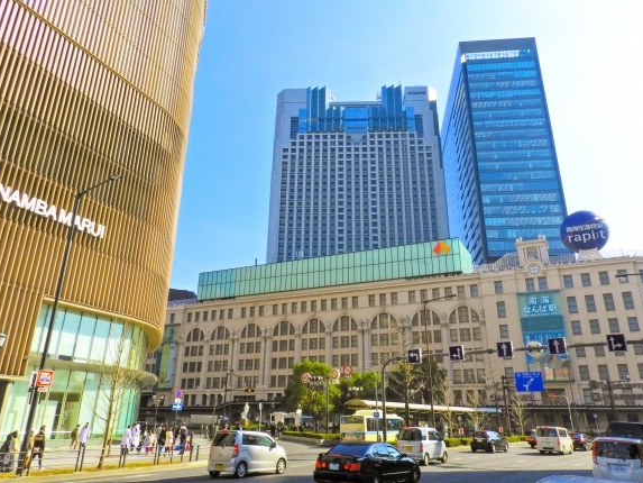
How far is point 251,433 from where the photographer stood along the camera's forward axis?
1944cm

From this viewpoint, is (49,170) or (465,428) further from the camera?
(465,428)

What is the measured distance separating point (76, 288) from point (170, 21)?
28717 millimetres

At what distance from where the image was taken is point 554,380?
7258 cm

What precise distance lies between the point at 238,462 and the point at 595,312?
74901mm

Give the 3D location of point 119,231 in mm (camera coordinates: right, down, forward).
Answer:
(-15865, -746, 35882)

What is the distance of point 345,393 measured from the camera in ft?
211

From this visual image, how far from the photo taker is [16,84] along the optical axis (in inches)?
1213

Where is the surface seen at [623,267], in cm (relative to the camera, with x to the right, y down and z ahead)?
(5063, 443, 7606)

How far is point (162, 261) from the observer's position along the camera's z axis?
133ft

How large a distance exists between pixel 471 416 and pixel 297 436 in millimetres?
26398

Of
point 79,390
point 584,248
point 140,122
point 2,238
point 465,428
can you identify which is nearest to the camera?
point 2,238

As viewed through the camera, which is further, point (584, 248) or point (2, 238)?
point (584, 248)

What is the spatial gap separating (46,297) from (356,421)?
24.4m

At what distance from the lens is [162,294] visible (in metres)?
41.0

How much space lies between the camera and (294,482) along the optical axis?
52.6 ft

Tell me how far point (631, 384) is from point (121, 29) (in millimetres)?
80813

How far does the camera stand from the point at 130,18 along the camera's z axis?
41.1 meters

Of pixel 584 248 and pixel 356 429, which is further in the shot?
pixel 584 248

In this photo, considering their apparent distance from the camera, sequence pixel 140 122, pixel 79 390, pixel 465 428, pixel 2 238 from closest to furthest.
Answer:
pixel 2 238, pixel 79 390, pixel 140 122, pixel 465 428

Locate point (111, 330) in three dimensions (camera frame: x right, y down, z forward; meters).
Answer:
(-16.32, 6.94, 35.54)

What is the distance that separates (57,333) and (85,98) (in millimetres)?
17813

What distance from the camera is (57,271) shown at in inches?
1218
